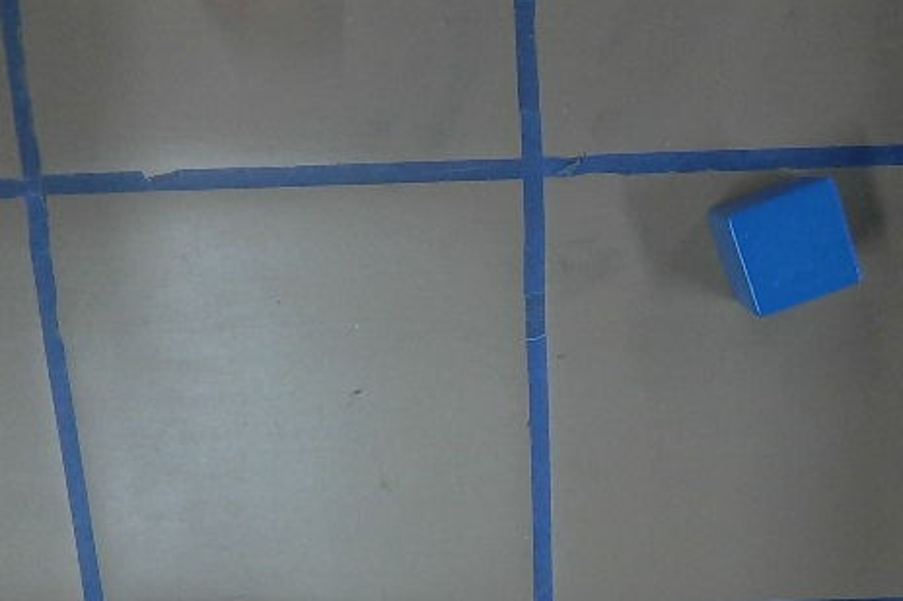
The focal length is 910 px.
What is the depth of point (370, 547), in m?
0.489
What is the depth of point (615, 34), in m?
0.427
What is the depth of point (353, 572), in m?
0.492
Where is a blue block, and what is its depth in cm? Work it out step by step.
Position in the image: (783, 238)
Edges: (724, 266), (847, 225)
Size in the image = sqrt((847 - 724)**2 + (266 - 225)**2) = 130 px
Real size ~ 5.7 cm
Distance = focal length * real size / size in the image = 910 * 5.7 / 130 = 39.9 cm
